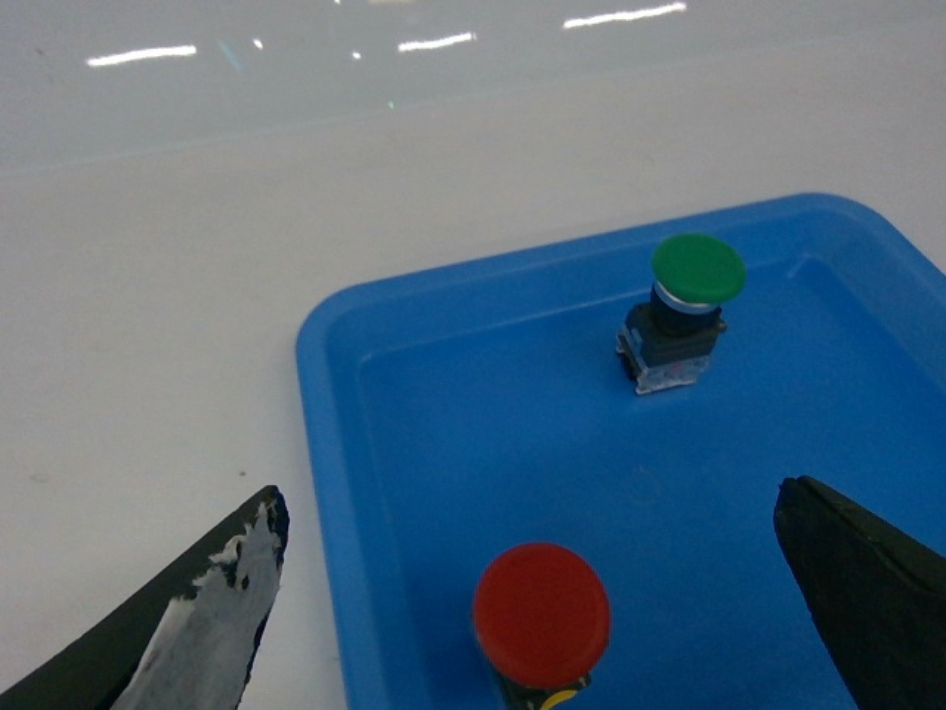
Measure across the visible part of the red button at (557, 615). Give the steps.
True size ≈ 3.7 cm
Edges: (484, 651), (604, 592)
Apparent size = √((604 - 484)² + (651 - 592)²) = 134 px
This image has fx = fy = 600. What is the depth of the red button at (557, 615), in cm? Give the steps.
Distance from the camera = focal length × true size / apparent size = 600 × 3.7 / 134 = 16.6 cm
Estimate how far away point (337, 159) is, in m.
0.409
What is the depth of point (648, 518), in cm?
25.5
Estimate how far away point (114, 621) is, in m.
0.069
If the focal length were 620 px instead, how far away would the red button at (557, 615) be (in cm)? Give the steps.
Distance from the camera = focal length × true size / apparent size = 620 × 3.7 / 134 = 17.1 cm
